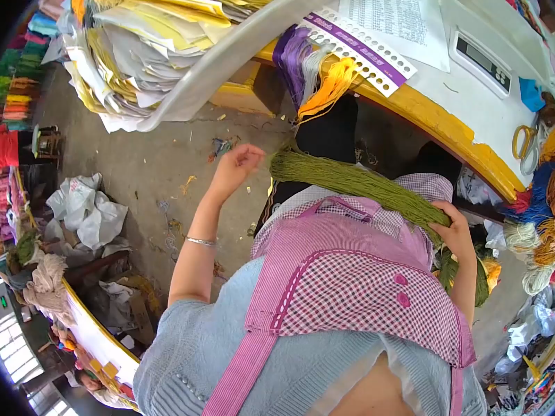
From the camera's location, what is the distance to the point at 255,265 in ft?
0.736

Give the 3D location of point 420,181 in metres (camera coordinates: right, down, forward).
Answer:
(0.323, -0.061, 0.410)

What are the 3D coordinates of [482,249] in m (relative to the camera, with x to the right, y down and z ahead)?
(0.946, 0.192, 0.641)

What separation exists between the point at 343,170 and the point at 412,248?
8.60 inches

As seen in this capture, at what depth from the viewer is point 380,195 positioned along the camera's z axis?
1.285 ft

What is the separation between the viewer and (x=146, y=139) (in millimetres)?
1126

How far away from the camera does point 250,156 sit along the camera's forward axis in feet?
1.495

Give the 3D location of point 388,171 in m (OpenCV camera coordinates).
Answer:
(0.497, -0.167, 0.867)

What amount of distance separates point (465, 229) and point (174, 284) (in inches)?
22.39

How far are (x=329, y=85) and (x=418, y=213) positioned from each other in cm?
30.0

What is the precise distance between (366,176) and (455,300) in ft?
1.064

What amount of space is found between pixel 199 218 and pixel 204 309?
19.7 cm

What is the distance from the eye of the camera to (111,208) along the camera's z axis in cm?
108.5

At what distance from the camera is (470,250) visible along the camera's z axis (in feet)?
0.941

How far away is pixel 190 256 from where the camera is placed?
1.210ft

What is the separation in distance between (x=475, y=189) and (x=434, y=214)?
1.703 ft

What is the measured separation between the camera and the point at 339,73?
10.49 inches

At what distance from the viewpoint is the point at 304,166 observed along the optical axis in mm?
427
